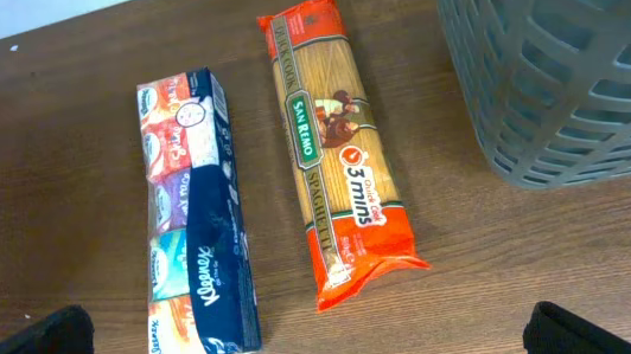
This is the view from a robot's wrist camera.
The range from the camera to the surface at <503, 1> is 153 mm.
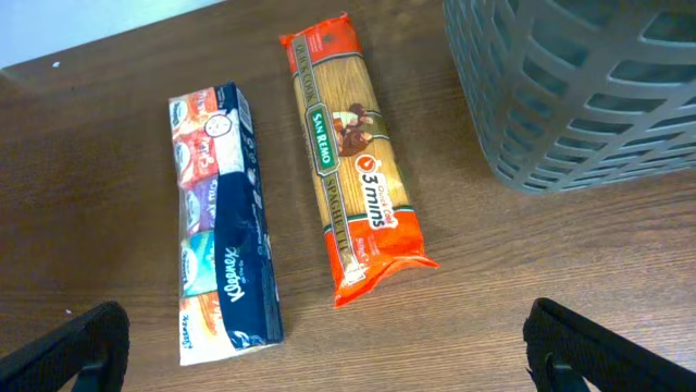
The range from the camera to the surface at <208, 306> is 289 mm.
